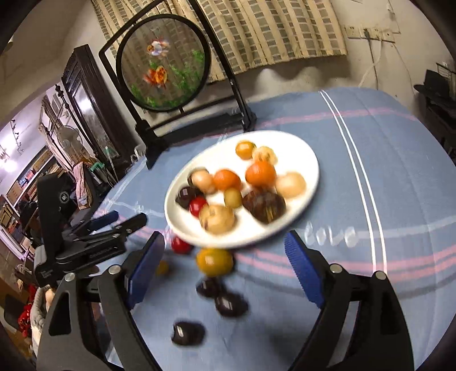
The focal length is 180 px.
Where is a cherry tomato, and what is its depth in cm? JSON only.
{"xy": [197, 204], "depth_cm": 25.7}
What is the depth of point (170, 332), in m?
0.152
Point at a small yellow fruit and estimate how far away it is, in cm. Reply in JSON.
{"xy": [213, 262], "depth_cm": 18.1}
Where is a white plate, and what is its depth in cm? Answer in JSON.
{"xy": [295, 155], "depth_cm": 27.4}
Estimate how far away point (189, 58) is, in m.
0.343
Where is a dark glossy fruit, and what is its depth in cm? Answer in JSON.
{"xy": [187, 332], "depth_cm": 13.2}
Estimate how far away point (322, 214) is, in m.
0.193
